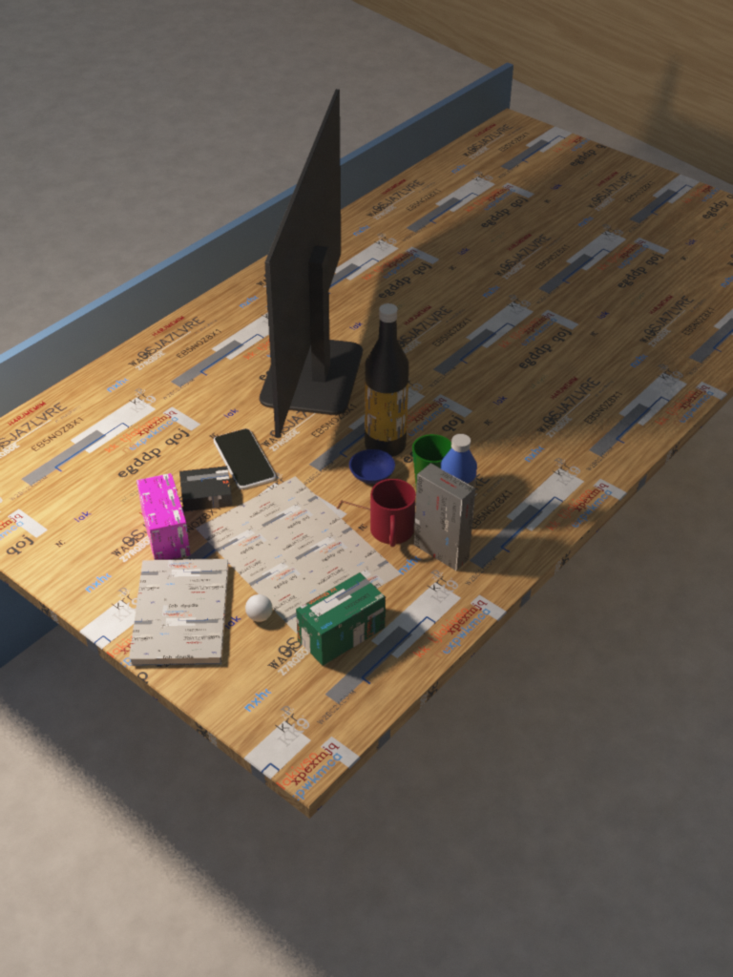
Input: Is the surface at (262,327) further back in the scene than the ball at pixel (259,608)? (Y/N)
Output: Y.
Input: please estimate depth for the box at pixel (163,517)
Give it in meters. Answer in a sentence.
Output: The box at pixel (163,517) has a depth from the camera of 2.03 m.
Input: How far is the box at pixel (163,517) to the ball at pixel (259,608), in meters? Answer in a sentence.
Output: The box at pixel (163,517) and the ball at pixel (259,608) sit about 0.23 m from each other.
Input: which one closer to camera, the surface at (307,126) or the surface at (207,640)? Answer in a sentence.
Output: Depth-wise, of the surface at (307,126) and the surface at (207,640), the nearer is the surface at (207,640).
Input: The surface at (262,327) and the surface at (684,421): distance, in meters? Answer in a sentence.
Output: Measured point to point, the surface at (262,327) and the surface at (684,421) are 0.85 m apart.
